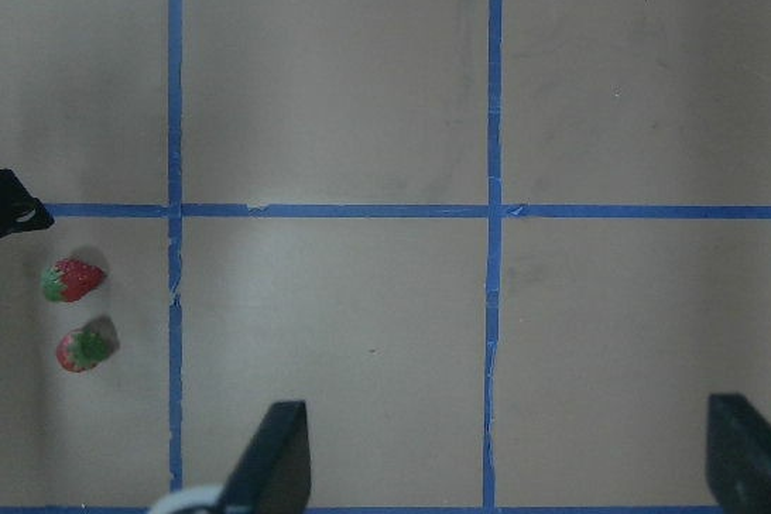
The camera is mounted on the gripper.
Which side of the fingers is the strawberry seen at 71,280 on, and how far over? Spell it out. Two hundred ninety-four millimetres to the left.
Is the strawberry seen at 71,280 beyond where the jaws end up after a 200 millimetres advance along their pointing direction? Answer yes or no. Yes.
